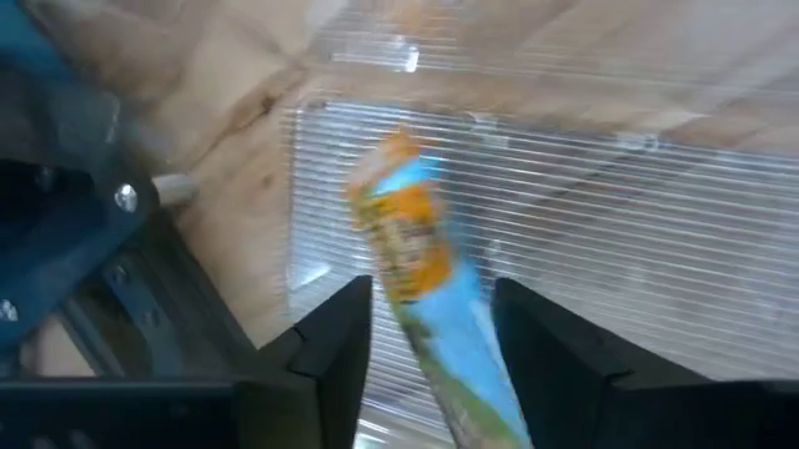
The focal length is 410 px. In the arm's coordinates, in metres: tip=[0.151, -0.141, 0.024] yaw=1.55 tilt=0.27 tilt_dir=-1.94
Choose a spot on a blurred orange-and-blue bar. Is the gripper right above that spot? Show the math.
Blurred orange-and-blue bar: at (412, 250)
Going straight down, the gripper lands at: (456, 256)
Gap right in the image ≈ -0.009 m
Gap up in the image ≈ 0.011 m
Image right, in the arm's axes = (cos(yaw), sin(yaw)) = (cos(1.55), sin(1.55)) = (0.021, 1.000)
Image up, in the arm's axes = (-sin(yaw), cos(yaw)) = (-1.000, 0.021)
Move = gap right * image right + gap up * image up = -0.009 * (0.021, 1.000) + 0.011 * (-1.000, 0.021) = (-0.011, -0.009) m
New position = tip + move = (0.151, -0.141) + (-0.011, -0.009) = (0.140, -0.150) m
Length of the move = sqrt((-0.011)^2 + (-0.009)^2) = 0.014 m
Lined up (within 0.02 m)? 0.014 < 0.02, so yes
